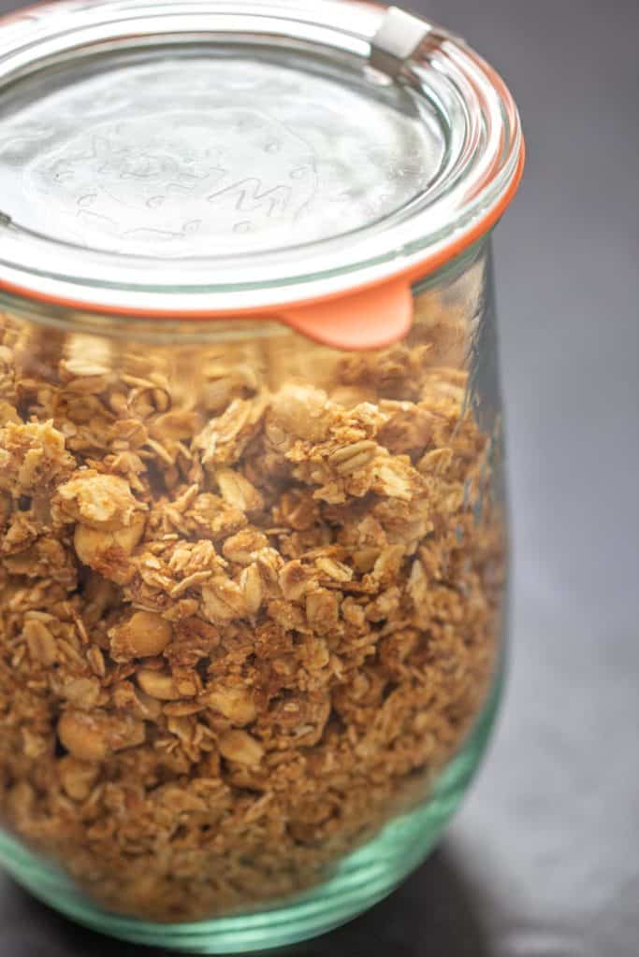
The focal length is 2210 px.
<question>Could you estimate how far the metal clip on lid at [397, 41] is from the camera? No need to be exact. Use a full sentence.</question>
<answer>The camera is separated from the metal clip on lid at [397, 41] by 18 inches.</answer>
